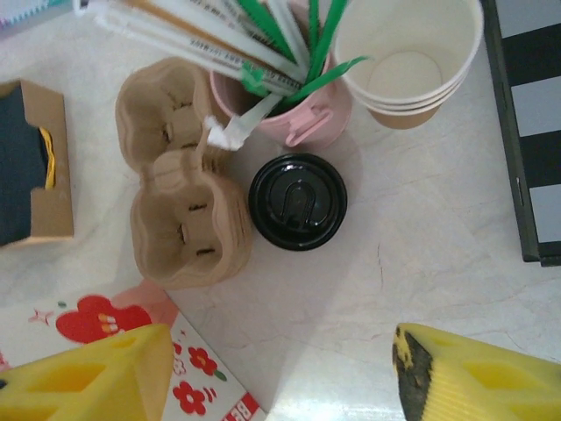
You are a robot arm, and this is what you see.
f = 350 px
Q1. distance camera the kraft paper cups
Reply in plain English.
A1. Somewhere near 0.299 metres.

Q2. Which sits closer to the camera, the black-and-white checkered mat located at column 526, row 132 or the bench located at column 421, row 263, in this frame? Reply in plain English.
A2. The black-and-white checkered mat is closest.

Q3. What gripper opening do I need for the round black lid? Reply in plain English.
A3. roughly 0.089 metres

Q4. whats closer to the camera the leaning straws or the round black lid
Reply in plain English.
A4. Going with the leaning straws.

